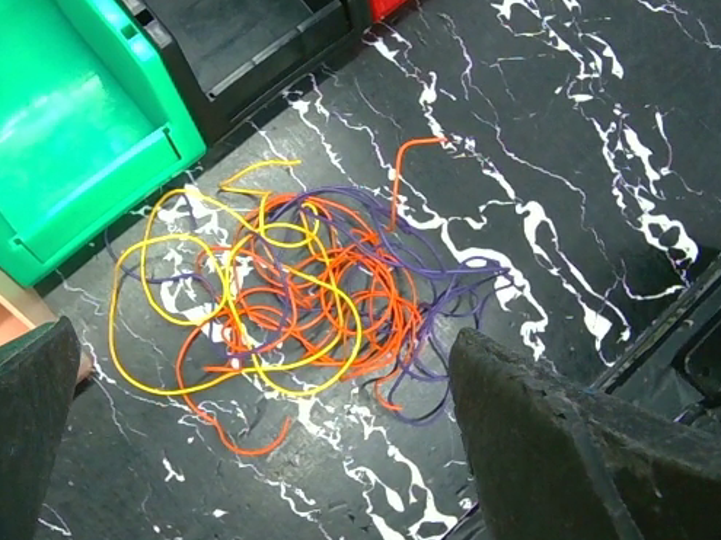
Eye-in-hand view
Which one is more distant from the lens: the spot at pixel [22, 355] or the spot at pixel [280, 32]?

spot at pixel [280, 32]

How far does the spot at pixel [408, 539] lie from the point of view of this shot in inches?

14.5

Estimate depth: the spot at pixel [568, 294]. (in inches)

16.1

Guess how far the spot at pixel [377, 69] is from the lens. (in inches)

15.4

